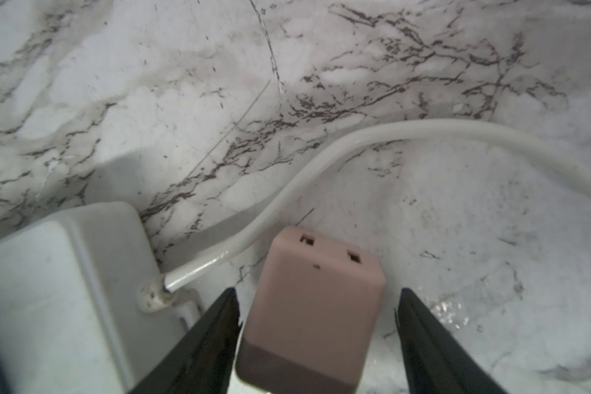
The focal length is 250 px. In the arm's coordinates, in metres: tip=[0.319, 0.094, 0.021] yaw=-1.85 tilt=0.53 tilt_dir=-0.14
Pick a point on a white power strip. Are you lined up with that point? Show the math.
White power strip: pixel (50, 295)
Going straight down, the gripper lands at: (323, 306)
Offset right in the image: about -0.089 m
Offset up in the image: about 0.008 m
Image right, in the arm's axes = (cos(yaw), sin(yaw)) = (cos(-1.85), sin(-1.85)) = (-0.276, -0.961)
Image up, in the arm's axes = (-sin(yaw), cos(yaw)) = (0.961, -0.276)
Move = offset right * image right + offset up * image up = -0.089 * (-0.276, -0.961) + 0.008 * (0.961, -0.276) = (0.032, 0.083) m
Goal = tip + move = (0.319, 0.094) + (0.032, 0.083) = (0.351, 0.177) m
Distance to move = sqrt(0.032^2 + 0.083^2) = 0.089 m
Lined up (within 0.02 m)? 0.089 >= 0.02, so no
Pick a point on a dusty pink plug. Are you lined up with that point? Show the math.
Dusty pink plug: pixel (322, 275)
Going straight down, the gripper lands at: (323, 306)
Offset right in the image: about 0.000 m
Offset up in the image: about 0.016 m
Image right, in the arm's axes = (cos(yaw), sin(yaw)) = (cos(-1.85), sin(-1.85)) = (-0.276, -0.961)
Image up, in the arm's axes = (-sin(yaw), cos(yaw)) = (0.961, -0.276)
Move = offset right * image right + offset up * image up = 0.000 * (-0.276, -0.961) + 0.016 * (0.961, -0.276) = (0.015, -0.004) m
Goal = tip + move = (0.319, 0.094) + (0.015, -0.004) = (0.334, 0.090) m
Distance to move = sqrt(0.015^2 + (-0.004)^2) = 0.016 m
Lined up (within 0.02 m)? 0.016 < 0.02, so yes
